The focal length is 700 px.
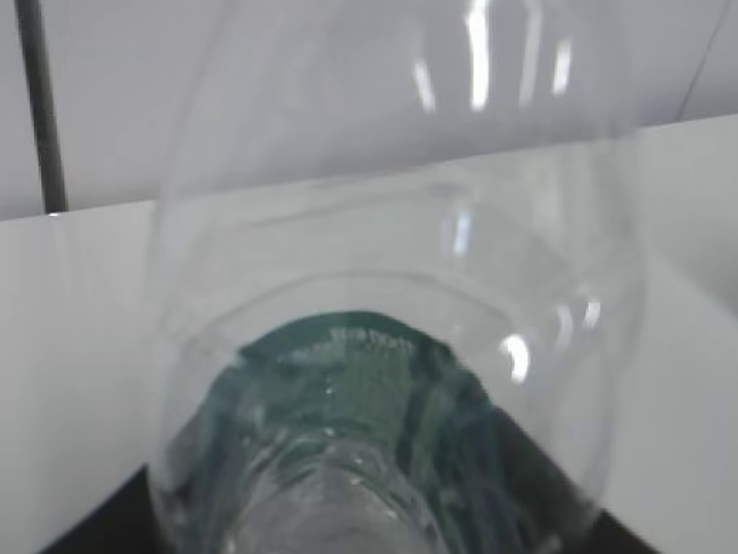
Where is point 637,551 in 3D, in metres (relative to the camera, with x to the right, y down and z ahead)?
(0.030, 0.030, 0.080)

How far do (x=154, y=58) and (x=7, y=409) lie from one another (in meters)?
0.144

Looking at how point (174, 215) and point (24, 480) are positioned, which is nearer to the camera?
point (24, 480)

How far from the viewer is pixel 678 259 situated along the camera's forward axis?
321 mm

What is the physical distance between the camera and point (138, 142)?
28.8 cm

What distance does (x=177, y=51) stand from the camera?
273mm

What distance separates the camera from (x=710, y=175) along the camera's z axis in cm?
40.0

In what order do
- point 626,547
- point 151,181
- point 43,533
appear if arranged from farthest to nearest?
1. point 151,181
2. point 43,533
3. point 626,547

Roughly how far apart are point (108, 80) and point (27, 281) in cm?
8.4

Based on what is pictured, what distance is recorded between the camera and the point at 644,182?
1.255ft

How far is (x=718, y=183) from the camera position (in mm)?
391

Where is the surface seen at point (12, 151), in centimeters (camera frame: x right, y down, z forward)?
(-13.8, -4.9, 26.5)

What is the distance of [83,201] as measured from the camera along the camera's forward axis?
291mm

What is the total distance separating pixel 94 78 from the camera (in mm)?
263

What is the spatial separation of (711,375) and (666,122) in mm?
262

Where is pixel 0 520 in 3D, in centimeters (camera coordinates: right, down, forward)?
(-9.0, 6.0, 17.1)

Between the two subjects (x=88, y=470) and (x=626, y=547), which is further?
(x=88, y=470)

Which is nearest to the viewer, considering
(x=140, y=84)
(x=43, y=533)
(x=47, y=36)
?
(x=43, y=533)

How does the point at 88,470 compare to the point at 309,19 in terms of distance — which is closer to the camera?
the point at 88,470

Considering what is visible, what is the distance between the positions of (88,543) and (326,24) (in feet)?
0.882

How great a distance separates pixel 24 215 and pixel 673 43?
37.0 cm

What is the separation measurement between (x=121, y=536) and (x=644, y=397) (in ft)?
0.675

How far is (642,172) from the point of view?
39.3 centimetres
